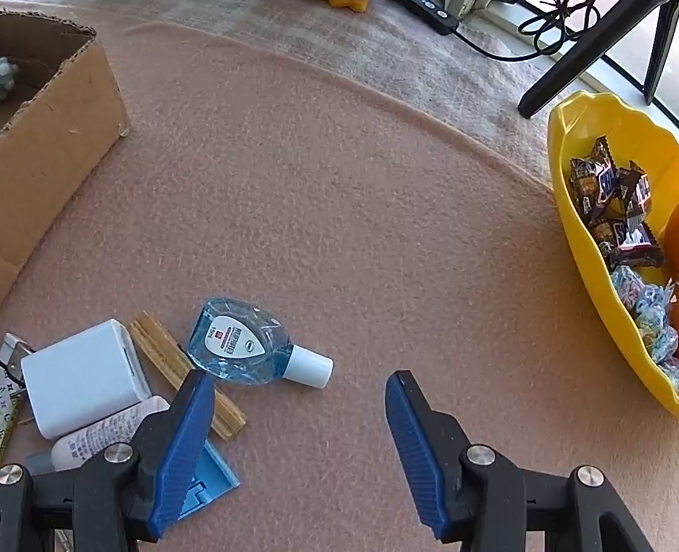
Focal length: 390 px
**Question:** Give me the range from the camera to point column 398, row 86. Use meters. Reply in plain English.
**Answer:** The camera is separated from point column 398, row 86 by 0.224 m.

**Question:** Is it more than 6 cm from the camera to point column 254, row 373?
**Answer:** Yes.

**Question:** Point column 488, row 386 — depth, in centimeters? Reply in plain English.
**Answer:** Point column 488, row 386 is at a depth of 16.7 cm.

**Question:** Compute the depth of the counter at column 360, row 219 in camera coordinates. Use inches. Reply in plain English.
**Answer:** The counter at column 360, row 219 sits 7.2 in from the camera.

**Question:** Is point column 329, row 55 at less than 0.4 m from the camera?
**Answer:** Yes.

